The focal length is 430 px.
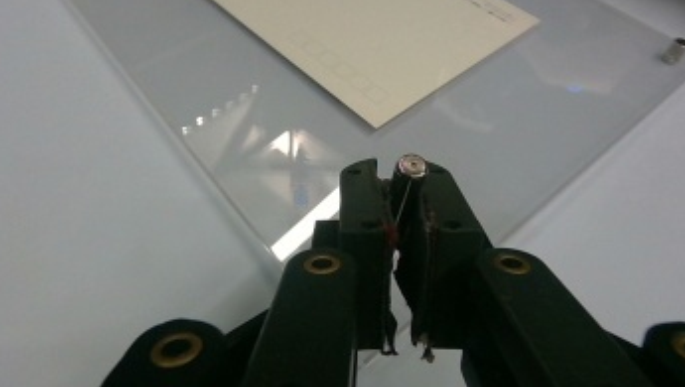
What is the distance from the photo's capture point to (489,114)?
20.0cm

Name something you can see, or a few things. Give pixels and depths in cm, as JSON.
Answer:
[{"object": "small round metal stud", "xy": [411, 163], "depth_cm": 9.8}]

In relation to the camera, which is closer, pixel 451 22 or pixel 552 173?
pixel 552 173

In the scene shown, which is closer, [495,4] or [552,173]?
[552,173]

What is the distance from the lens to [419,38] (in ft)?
0.758

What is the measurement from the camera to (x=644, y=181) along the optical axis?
182 millimetres

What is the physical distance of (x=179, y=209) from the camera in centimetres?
15.7

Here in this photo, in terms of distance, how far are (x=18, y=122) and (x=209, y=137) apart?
7.7 centimetres

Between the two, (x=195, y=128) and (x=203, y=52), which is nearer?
(x=195, y=128)

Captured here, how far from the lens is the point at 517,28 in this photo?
0.804 feet

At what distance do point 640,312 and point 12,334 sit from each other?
20.0 centimetres

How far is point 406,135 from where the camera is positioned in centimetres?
18.8

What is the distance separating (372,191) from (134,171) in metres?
0.112

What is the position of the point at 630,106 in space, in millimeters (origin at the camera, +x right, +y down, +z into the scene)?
(146, -44, 212)

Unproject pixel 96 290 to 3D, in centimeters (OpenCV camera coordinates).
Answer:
(-7.8, 3.1, 13.8)

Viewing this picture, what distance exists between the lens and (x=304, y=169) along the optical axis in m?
0.172

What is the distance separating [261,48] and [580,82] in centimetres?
16.6

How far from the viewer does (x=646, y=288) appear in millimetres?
152
